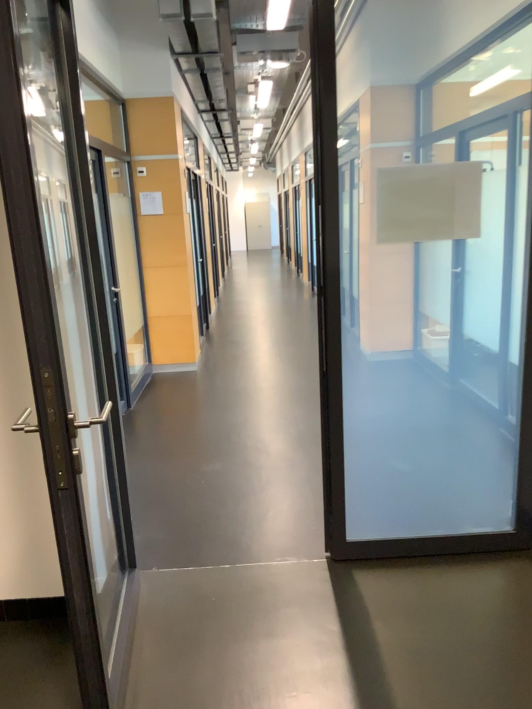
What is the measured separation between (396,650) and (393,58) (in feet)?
7.13

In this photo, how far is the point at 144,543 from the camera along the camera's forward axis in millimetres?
2848

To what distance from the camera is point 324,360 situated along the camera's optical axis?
2.47m

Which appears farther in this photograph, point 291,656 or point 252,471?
point 252,471

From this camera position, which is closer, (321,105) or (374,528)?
(321,105)

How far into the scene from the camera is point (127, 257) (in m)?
4.98

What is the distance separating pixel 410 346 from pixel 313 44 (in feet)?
4.05

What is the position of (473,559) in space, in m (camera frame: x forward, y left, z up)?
(2.63, -0.93, -0.95)

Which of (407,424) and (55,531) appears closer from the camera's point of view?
(55,531)

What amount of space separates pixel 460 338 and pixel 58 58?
190 centimetres

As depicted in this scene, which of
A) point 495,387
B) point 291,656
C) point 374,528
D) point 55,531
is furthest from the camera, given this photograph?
point 374,528

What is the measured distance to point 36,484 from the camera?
2.32 m

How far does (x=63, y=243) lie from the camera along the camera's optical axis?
2.17 meters

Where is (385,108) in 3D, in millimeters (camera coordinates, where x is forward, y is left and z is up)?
(2258, -461, 915)

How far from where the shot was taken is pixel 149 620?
2.32m

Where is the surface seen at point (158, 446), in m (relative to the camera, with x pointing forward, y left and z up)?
(4.11, 0.74, -0.69)

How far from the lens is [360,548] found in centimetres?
268

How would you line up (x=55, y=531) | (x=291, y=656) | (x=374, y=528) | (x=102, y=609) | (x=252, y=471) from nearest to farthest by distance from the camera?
(x=55, y=531), (x=291, y=656), (x=102, y=609), (x=374, y=528), (x=252, y=471)

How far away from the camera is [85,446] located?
2.36 metres

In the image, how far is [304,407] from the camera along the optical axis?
15.5ft

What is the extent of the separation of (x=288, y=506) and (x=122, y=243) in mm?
2747

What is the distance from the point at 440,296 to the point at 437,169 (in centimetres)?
50

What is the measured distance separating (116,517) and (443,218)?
1.84m
